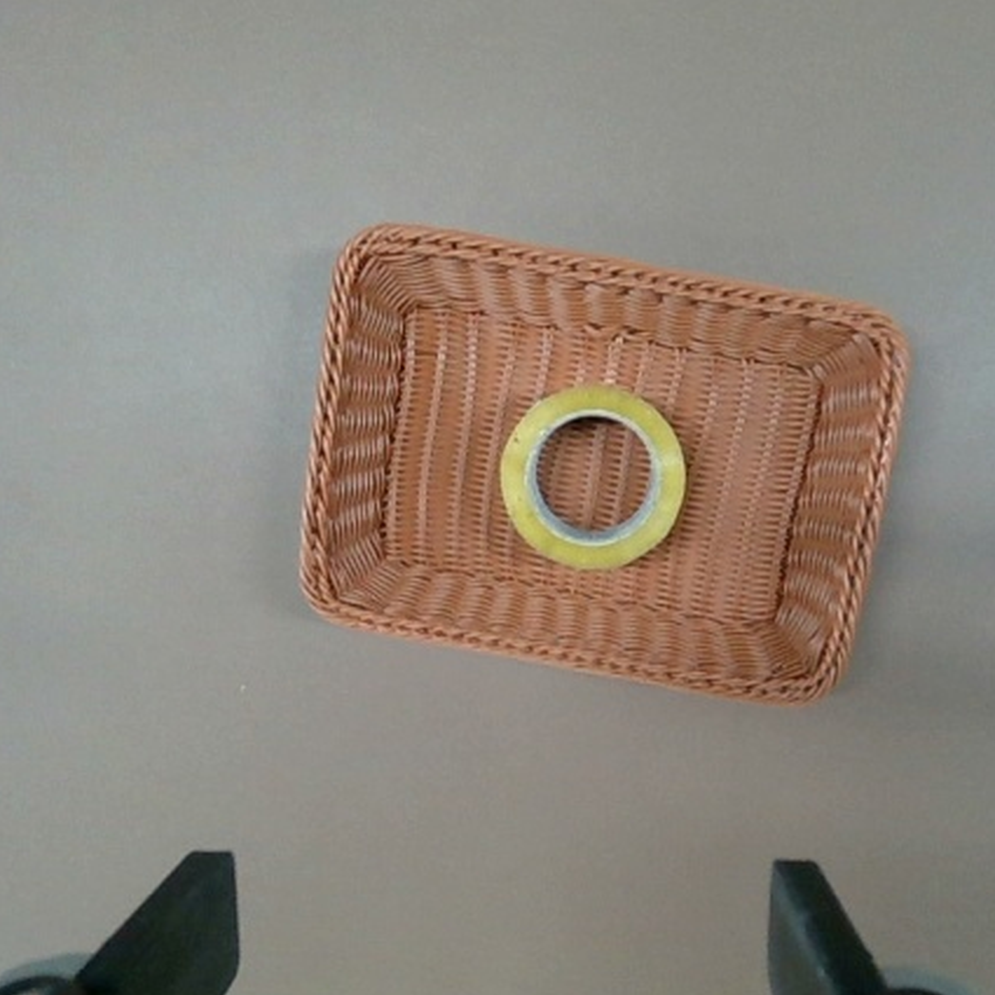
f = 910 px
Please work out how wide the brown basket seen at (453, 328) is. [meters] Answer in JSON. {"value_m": 0.243}
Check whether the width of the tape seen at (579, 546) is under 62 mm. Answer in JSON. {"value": false}
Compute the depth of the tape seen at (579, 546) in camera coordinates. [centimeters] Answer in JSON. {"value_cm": 56.7}
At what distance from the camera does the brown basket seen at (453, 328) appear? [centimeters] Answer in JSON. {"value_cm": 59.3}
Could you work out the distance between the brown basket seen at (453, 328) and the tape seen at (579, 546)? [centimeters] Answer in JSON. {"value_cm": 16.7}
